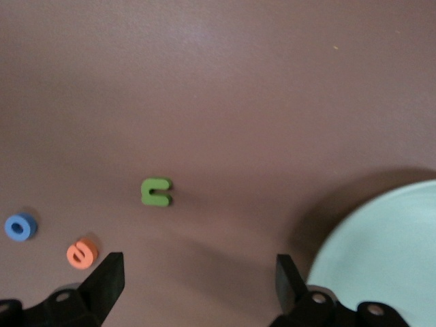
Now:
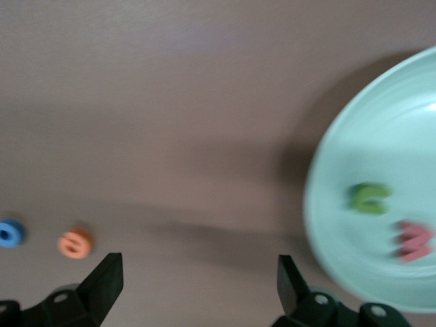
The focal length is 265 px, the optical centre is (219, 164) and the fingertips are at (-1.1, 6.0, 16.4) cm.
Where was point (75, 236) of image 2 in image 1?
[84, 247]
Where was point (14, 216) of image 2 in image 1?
[31, 213]
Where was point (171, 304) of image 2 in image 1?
out of view
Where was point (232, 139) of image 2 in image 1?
[258, 197]
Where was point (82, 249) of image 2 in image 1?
[86, 261]
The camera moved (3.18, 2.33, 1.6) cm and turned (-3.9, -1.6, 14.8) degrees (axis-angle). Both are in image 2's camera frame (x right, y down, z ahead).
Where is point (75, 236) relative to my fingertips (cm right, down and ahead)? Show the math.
In image 1: (84, 247)
Lens distortion: small
Without the rotation = (84, 247) rotated by (3.9, 1.6, -14.8) degrees = (118, 256)
Shift in x = 118 − 75 = 43 px
Pixels from centre = 118 − 219 = -101 px
Depth = (focal length × move right − pixels from centre × move ahead) / shift = (265 × 3.18 − (-101) × 1.6) / 43 = (842.7 − (-161.6)) / 43 = 1004.3 / 43 = 23.4 cm
Right of the camera ≈ -12.9 cm
Down from the camera ≈ 6.4 cm
Offset = (right, down, depth) − fingertips = (-12.9, 6.4, 23.4) − (-1.1, 6.0, 16.4) = (-11.8, 0.4, 7.0) cm
Between the fingers? no
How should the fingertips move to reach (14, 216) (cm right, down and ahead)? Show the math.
In image 1: (31, 213)
Lens distortion: small
Without the rotation = (31, 213) rotated by (3.9, 1.6, -14.8) degrees = (60, 238)
Shift in x = 60 − 14 = 46 px
Pixels from centre = 60 − 219 = -159 px
Depth = (focal length × move right − pixels from centre × move ahead) / shift = (265 × 3.18 − (-159) × 1.6) / 46 = (842.7 − (-254.4)) / 46 = 1097.1 / 46 = 23.8 cm
Right of the camera ≈ -18.7 cm
Down from the camera ≈ 4.8 cm
Offset = (right, down, depth) − fingertips = (-18.7, 4.8, 23.8) − (-1.1, 6.0, 16.4) = (-17.6, -1.2, 7.4) cm
Between the fingers? no
